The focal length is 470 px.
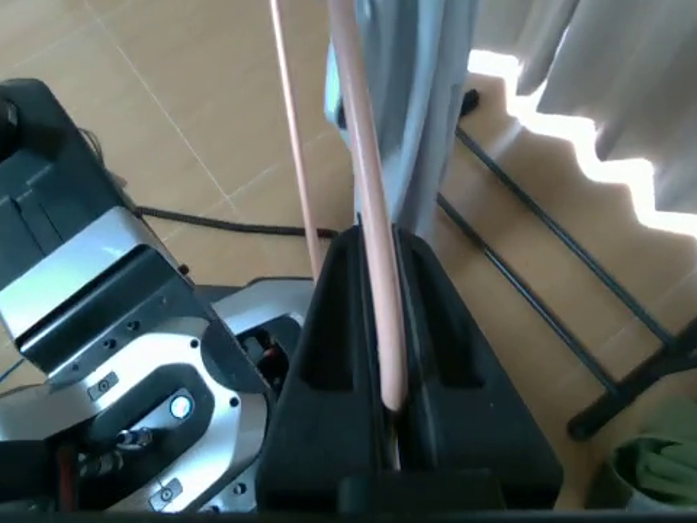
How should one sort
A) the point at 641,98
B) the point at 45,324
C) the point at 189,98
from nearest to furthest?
the point at 45,324 < the point at 641,98 < the point at 189,98

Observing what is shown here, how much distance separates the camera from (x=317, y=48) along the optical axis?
4.012 ft

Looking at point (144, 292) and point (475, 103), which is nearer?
point (144, 292)

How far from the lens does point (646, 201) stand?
1.024 meters

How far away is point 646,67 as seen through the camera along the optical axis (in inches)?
34.48

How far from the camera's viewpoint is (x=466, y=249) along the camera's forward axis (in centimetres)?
103.7

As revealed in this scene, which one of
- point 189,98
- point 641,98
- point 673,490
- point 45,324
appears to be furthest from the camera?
point 189,98

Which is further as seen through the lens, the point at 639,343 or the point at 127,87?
the point at 127,87

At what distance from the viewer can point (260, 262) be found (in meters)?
1.076

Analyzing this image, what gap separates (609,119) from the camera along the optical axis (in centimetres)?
102.2

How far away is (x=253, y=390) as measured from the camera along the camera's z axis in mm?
372

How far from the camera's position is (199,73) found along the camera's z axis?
4.127ft

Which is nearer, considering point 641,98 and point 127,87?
point 641,98

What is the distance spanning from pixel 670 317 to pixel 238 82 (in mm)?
1129

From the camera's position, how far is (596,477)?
866 mm

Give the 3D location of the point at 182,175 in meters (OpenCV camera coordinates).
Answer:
(-0.408, -0.213, 1.169)

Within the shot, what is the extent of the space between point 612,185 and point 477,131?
0.319 meters

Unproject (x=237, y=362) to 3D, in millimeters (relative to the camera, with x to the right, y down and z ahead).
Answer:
(-89, 81, 381)

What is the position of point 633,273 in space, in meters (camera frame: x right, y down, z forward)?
(0.591, 0.026, 0.981)

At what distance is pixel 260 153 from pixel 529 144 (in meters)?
0.635

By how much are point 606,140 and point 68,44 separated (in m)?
1.445

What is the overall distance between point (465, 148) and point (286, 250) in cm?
47.9

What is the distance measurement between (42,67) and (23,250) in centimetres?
121.6
